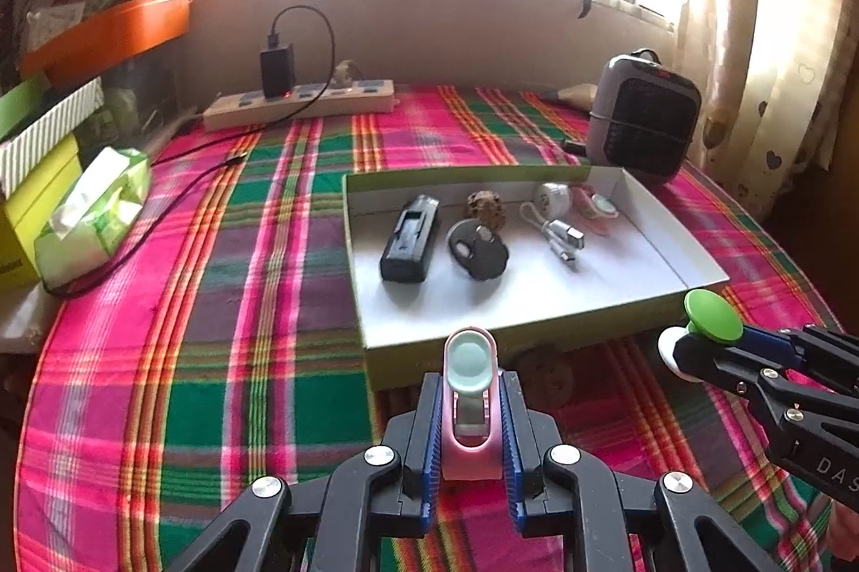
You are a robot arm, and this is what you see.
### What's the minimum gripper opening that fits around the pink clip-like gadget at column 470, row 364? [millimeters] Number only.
17

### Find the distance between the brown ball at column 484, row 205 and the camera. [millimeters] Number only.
244

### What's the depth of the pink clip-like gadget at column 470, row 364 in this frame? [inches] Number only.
4.5

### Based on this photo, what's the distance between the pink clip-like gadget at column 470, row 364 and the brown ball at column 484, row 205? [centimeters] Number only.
15.3

